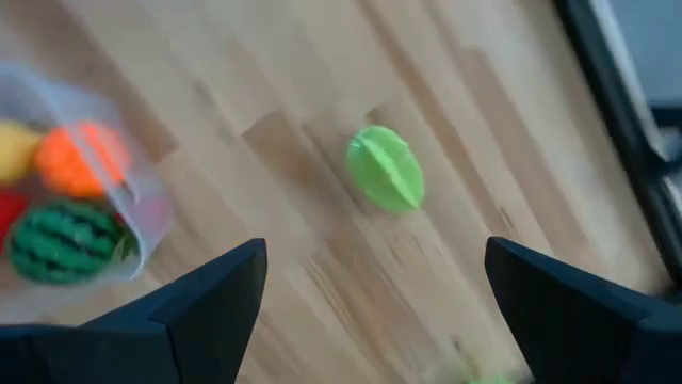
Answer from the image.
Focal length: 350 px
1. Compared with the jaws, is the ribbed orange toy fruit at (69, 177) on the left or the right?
left
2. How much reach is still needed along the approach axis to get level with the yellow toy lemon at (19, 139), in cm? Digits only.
12.4
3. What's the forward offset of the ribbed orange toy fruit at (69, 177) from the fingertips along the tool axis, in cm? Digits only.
11.3
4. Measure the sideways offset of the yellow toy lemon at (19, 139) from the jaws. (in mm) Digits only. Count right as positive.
-222
